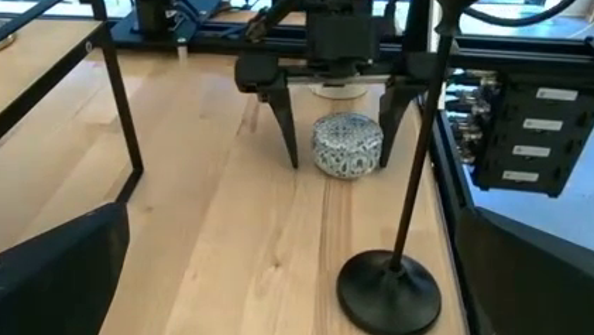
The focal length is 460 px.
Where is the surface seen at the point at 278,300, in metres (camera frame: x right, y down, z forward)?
(-0.014, 0.091, 0.320)

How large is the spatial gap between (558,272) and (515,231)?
14 millimetres

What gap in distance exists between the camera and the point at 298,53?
0.614 meters

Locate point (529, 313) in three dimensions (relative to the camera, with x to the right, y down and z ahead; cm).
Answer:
(4.2, 2.6, 8.9)

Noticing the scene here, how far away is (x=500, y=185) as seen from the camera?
0.694 meters

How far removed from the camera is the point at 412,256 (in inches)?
14.15

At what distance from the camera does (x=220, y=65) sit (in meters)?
0.603

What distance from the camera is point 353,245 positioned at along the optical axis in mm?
364

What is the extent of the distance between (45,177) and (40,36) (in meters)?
0.156

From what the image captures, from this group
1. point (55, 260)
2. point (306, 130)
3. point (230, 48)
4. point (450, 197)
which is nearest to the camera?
point (55, 260)

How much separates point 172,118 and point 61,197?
0.154 metres

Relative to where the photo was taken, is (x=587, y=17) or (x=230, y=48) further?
(x=587, y=17)

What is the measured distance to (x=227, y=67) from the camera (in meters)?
0.600

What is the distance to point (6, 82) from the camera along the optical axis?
24.9cm

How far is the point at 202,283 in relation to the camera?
0.326 m

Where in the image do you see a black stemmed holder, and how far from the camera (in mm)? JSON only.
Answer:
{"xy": [401, 267], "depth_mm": 313}

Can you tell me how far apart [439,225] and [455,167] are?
8.2 centimetres

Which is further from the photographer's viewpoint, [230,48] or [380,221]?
[230,48]
